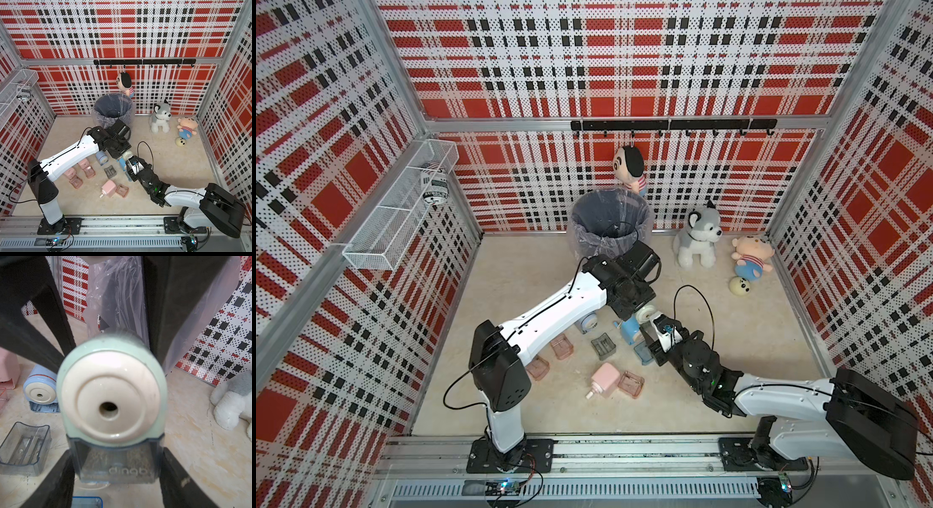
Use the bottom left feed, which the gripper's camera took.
### Distance of the pale green pencil sharpener near 111,395 from the lens? Use centimetres. No need to be exact.
Roughly 6 centimeters.

### how far is the spot at pixel 219,371 from the pale green pencil sharpener near 111,395 in real life
Use centimetres. No need to be exact.
Roughly 61 centimeters.

### Depth order question: does the spot at pixel 71,296 come after the spot at pixel 221,326 going away from the camera? Reply YES or NO.
YES.

